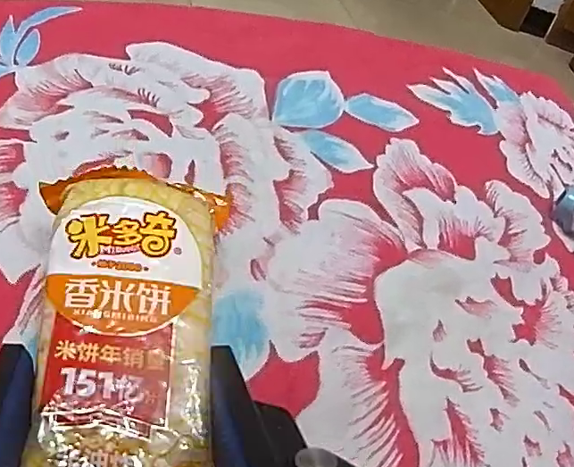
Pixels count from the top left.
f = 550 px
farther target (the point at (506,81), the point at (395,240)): The point at (506,81)
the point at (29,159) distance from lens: 164 mm
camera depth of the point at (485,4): 2131 mm
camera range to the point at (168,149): 186 mm
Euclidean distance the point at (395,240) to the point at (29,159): 129 mm
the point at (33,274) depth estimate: 140 mm
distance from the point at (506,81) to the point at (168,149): 241 mm
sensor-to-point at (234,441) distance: 88 mm
